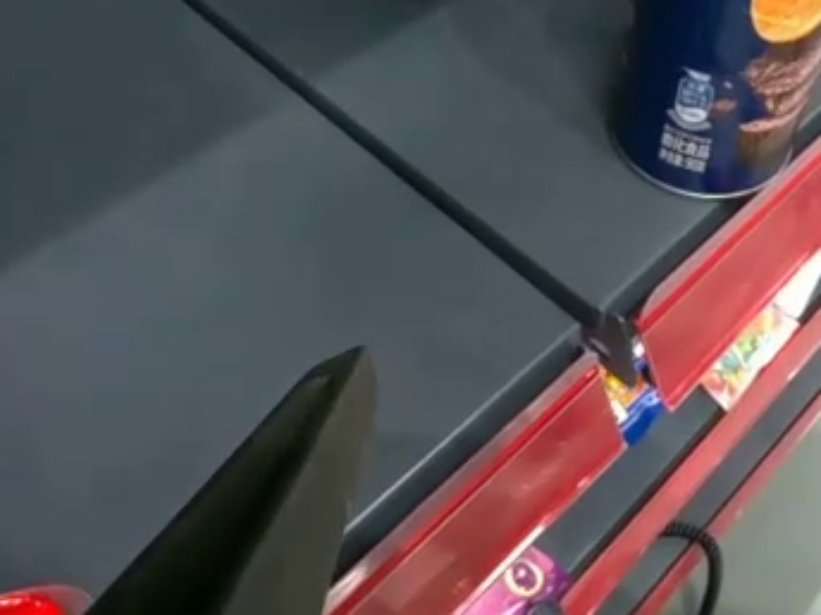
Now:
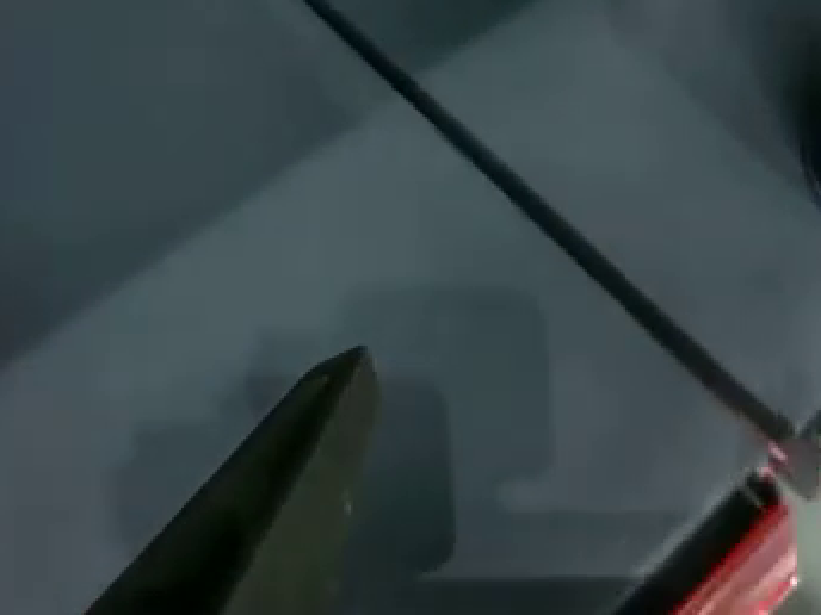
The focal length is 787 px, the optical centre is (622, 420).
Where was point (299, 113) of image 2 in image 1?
[216, 108]
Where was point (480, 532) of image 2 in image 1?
hidden
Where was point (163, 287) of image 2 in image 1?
[107, 227]
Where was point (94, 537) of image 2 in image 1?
[49, 396]
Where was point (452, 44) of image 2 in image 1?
[336, 59]
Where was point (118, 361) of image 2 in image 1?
[71, 278]
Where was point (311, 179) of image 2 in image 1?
[225, 153]
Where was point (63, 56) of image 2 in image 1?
[32, 75]
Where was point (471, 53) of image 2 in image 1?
[351, 65]
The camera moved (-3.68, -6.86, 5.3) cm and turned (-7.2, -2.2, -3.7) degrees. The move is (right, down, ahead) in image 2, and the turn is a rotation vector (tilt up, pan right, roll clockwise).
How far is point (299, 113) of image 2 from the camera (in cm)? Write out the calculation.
In image 1: (216, 108)
Lens distortion: small
Corrected for the turn = (216, 108) rotated by (7.2, 2.2, 3.7) degrees = (255, -32)
Parallax in y = -32 - 113 = -145 px
Pixels from centre = -32 - 420 = -452 px
Depth = (focal length * move down - pixels from centre * move ahead) / parallax = (787 * (-6.86) - (-452) * 5.3) / (-145) = (-5398.82 - (-2395.6)) / (-145) = -3003.22 / (-145) = 20.7 cm
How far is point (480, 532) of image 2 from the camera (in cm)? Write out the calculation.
In image 1: hidden, so can't triangulate
Depth by eye ~ 17.4 cm
